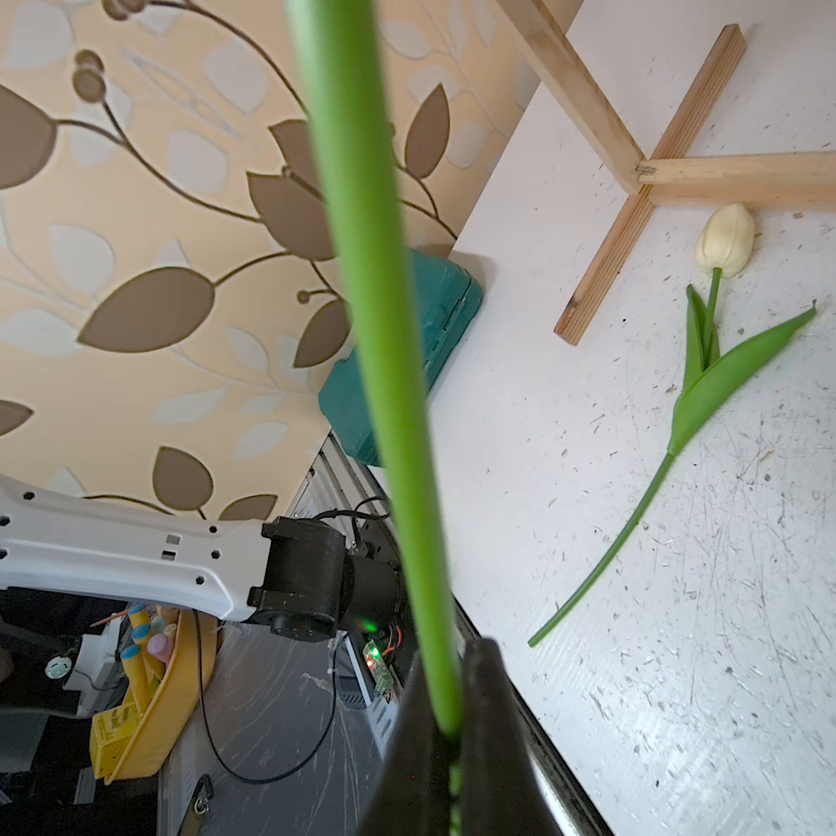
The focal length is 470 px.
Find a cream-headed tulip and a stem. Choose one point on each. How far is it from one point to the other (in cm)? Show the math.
Cream-headed tulip: pixel (724, 251), depth ≈ 30.7 cm
Stem: pixel (602, 564), depth ≈ 32.1 cm
Difference across the image ≈ 20.9 cm
Depth difference = 32.1 − 30.7 = 1.4 cm
Total distance = √(difference across the image² + depth difference²) = √(20.9² + 1.4²) = 20.9 cm
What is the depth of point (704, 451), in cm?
30.0
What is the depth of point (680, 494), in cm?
30.1
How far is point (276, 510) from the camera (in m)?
0.728
